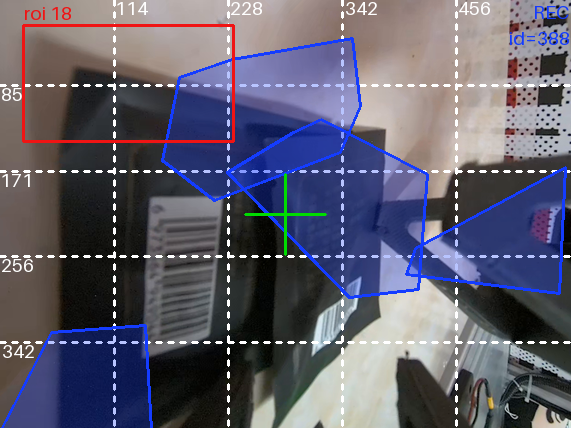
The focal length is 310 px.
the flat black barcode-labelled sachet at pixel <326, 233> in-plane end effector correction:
right by 0.1 cm and up by 2.8 cm
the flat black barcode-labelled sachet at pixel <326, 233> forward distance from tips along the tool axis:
3.2 cm
